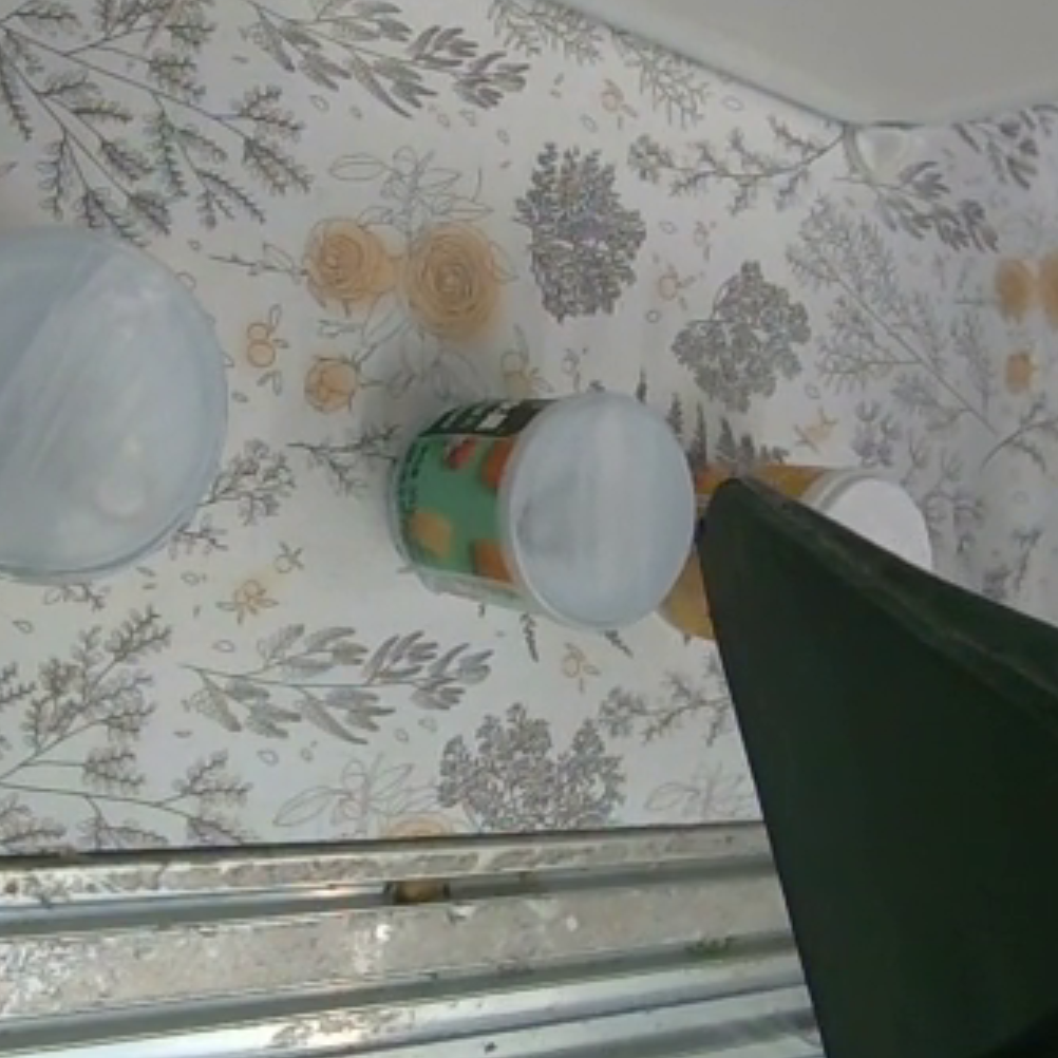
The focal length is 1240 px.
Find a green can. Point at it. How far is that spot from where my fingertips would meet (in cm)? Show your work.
Where the fingertips would meet: at (318, 507), depth: about 14.9 cm
Green can: at (549, 508), depth: about 34.2 cm
Ahead = object depth - fingertip depth = 34.2 - 14.9 = 19.3 cm
Right of the fingertips: about 5.9 cm
Down from the fingertips: about 2.4 cm
Total distance = sqrt(ahead^2 + right^2 + down^2) = sqrt(19.3^2 + 5.9^2 + 2.4^2) = 20.3 cm
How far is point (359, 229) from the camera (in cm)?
39.5
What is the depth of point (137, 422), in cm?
26.6
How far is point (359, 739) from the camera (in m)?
0.386
